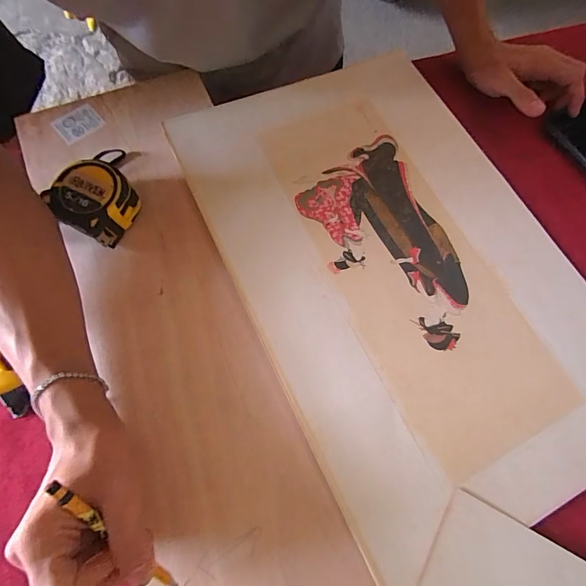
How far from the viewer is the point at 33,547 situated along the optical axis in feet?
0.711

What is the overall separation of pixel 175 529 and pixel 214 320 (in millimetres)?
165

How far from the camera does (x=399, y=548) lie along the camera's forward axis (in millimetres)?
268

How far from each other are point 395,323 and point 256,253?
0.146 m

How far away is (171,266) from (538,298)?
1.172 feet

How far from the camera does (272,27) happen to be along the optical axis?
0.424 meters

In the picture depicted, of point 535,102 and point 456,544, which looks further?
point 535,102

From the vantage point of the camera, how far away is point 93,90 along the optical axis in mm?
1610

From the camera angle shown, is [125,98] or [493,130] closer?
[493,130]

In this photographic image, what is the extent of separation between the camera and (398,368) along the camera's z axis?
0.316 m

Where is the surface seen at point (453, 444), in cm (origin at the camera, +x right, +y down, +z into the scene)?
(13.3, 12.5, 29.1)

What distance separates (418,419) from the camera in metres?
0.299

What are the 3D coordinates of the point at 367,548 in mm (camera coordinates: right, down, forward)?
(57, 191, 269)

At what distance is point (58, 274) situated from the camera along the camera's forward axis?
1.056ft

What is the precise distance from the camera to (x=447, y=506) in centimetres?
27.4

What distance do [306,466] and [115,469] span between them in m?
0.135

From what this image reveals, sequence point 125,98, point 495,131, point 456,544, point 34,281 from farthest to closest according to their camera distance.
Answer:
point 125,98, point 495,131, point 34,281, point 456,544

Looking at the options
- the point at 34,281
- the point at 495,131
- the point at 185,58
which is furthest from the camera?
the point at 495,131

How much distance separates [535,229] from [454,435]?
0.233 meters

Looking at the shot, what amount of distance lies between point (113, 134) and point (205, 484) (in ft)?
1.199

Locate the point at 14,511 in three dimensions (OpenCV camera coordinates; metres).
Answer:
(-0.210, 0.168, 0.306)

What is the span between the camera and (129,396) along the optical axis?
1.061 ft

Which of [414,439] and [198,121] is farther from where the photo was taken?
[198,121]
